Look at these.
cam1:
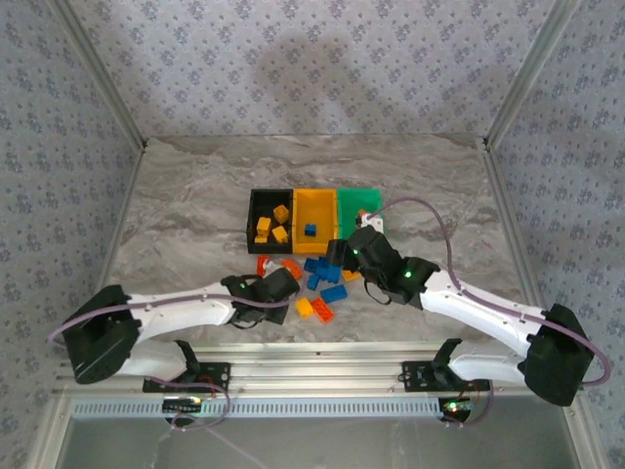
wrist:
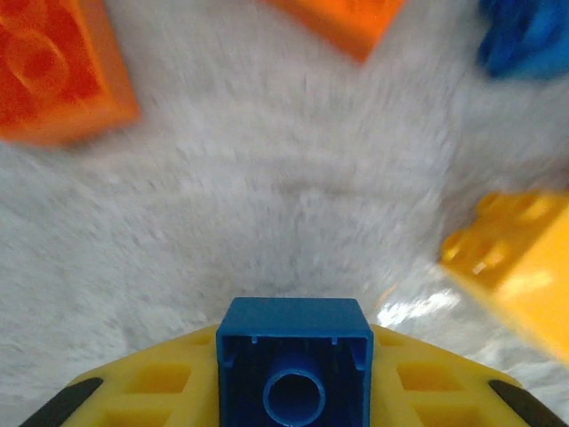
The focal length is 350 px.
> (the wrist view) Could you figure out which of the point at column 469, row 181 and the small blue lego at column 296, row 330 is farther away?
The point at column 469, row 181.
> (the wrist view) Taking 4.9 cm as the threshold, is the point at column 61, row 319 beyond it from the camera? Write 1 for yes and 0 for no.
1
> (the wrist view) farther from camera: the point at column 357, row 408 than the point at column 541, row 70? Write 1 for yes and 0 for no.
0
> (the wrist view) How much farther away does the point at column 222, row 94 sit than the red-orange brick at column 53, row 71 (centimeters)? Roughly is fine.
~2 cm.
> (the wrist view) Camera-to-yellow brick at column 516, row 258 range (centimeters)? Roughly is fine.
~8 cm.
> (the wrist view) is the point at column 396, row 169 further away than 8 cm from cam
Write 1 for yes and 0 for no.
1
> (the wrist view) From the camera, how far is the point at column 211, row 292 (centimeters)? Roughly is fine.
~11 cm.
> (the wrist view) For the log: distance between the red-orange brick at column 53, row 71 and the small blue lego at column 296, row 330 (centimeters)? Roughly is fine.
~9 cm.
